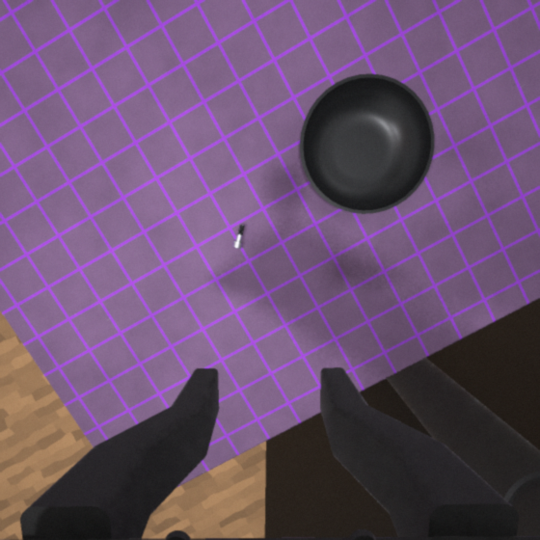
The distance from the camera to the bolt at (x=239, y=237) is 31.7 centimeters.
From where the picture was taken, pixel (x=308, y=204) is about 32.1 centimeters away.
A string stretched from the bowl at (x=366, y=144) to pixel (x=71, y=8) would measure 29.7 centimeters.
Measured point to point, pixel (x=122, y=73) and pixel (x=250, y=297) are 24.3 centimeters apart.
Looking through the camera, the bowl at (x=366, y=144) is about 31.0 centimeters away.
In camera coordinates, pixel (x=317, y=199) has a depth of 32.0 centimeters.
